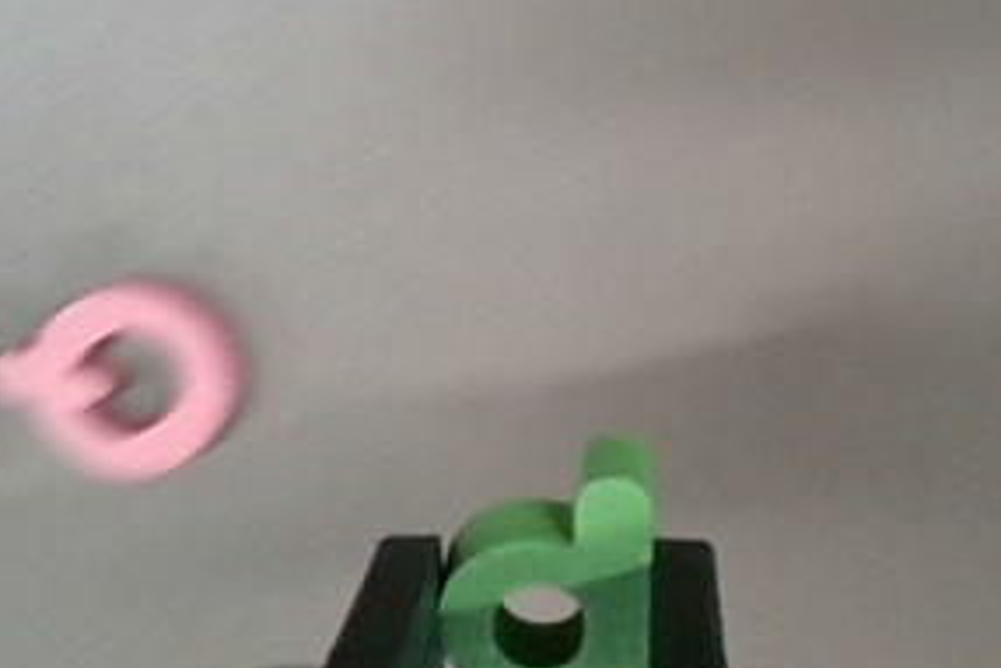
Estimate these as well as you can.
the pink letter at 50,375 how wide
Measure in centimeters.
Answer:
3.5 centimeters
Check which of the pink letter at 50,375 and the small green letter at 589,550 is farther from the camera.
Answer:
the pink letter
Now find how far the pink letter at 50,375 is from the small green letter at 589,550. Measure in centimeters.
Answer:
11.4 centimeters
